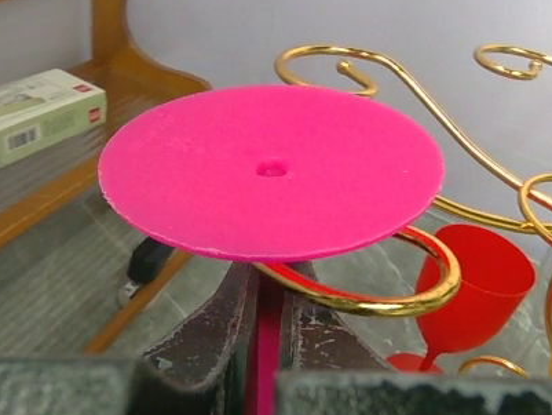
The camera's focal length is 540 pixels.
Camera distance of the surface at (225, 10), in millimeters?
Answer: 752
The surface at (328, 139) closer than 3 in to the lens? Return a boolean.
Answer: false
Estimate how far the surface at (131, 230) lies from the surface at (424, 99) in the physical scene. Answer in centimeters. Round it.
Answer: 47
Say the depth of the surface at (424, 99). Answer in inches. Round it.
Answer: 8
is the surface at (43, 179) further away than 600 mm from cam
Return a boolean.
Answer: false
